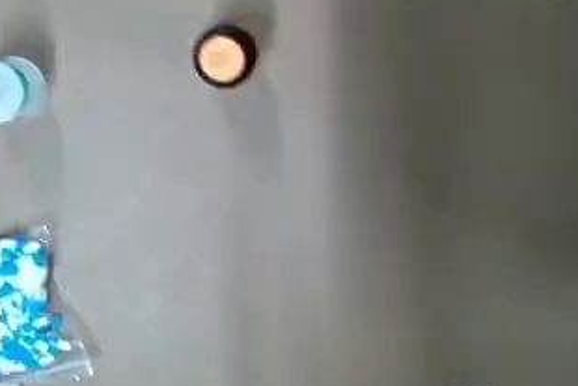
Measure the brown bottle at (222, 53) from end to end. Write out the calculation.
Physical size ~ 4.2 cm
Opposite edges: (203, 33), (246, 77)
Size in the image = sqrt((246 - 203)**2 + (77 - 33)**2) = 62 px
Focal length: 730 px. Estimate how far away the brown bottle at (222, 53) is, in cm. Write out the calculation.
Depth = focal length * physical size / size in the image = 730 * 4.2 / 62 = 49.5 cm
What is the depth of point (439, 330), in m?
0.618
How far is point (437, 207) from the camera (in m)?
0.598
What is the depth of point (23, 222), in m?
0.592
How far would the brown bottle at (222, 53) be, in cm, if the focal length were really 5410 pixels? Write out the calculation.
Depth = focal length * physical size / size in the image = 5410 * 4.2 / 62 = 366.5 cm
